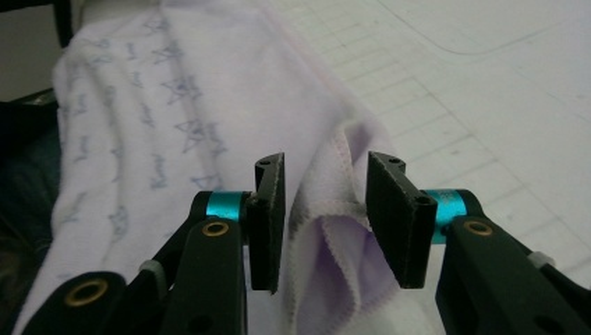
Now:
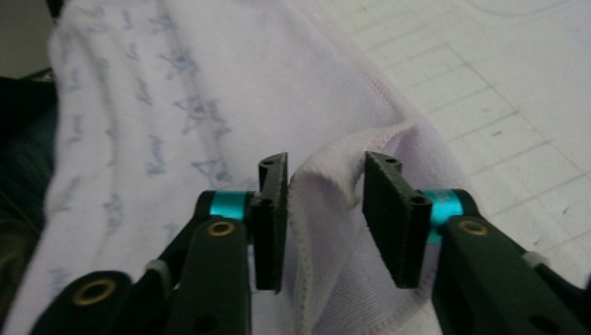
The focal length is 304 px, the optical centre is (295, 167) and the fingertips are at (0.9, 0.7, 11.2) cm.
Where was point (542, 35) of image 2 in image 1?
[492, 71]
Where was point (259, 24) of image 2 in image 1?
[257, 57]
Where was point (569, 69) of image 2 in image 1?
[513, 99]
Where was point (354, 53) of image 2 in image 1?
[334, 83]
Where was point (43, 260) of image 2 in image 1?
[52, 266]
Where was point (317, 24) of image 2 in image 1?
[304, 58]
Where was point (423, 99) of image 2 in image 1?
[394, 123]
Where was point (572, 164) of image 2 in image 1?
[515, 177]
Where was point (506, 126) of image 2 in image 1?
[463, 146]
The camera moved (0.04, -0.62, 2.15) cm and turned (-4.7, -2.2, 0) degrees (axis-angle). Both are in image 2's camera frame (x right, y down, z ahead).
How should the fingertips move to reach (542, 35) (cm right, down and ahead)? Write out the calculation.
Same point in image 1: (492, 71)
Lens distortion: small
With the camera's turn undone = (492, 71) rotated by (4.7, 2.2, 0) degrees = (515, 40)
Parallax in x = 515 − 542 = -27 px
Pixels from centre = 515 − 295 = 220 px
Depth = (focal length × move right − pixels from centre × move ahead) ÷ parallax = (304 × 0.04 − 220 × 2.15) ÷ (-27) = (12.16 − 473) ÷ (-27) = -460.84 ÷ (-27) = 17.1 cm
Right of the camera ≈ 14.1 cm
Down from the camera ≈ -7.5 cm
From the fingertips = (right, down, depth) − fingertips = (14.1, -7.5, 17.1) − (0.9, 0.7, 11.2) = (13.2, -8.2, 5.9) cm
Would closing now pinch that exact spot? no
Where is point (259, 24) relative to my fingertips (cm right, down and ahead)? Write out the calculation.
Same point in image 1: (257, 57)
Lens distortion: small
With the camera's turn undone = (257, 57) rotated by (4.7, 2.2, 0) degrees = (268, 28)
Parallax in x = 268 − 259 = 9 px, too small to triangulate
Estimated depth ≈ 21.6 cm
Right of the camera = (x − centre x) × depth ÷ focal length = (259 − 295) × 21.6 ÷ 304 = -2.6 cm
Down from the camera = (y − centre y) × depth ÷ focal length = (24 − 167) × 21.6 ÷ 304 = -10.2 cm
From the fingertips = (right, down, depth) − fingertips = (-2.6, -10.2, 21.6) − (0.9, 0.7, 11.2) = (-3.5, -10.9, 10.4) cm
Would closing now pinch that exact spot? no
